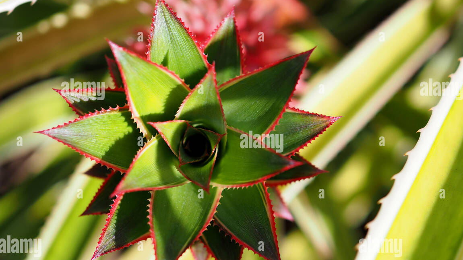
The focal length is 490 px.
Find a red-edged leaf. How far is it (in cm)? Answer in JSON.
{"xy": [101, 137], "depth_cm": 19.8}
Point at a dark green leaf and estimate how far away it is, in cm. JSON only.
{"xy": [178, 221], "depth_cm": 19.9}
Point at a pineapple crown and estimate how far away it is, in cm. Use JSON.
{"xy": [191, 146], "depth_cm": 20.7}
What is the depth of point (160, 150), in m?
0.20
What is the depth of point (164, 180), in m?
0.20
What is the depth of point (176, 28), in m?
0.20
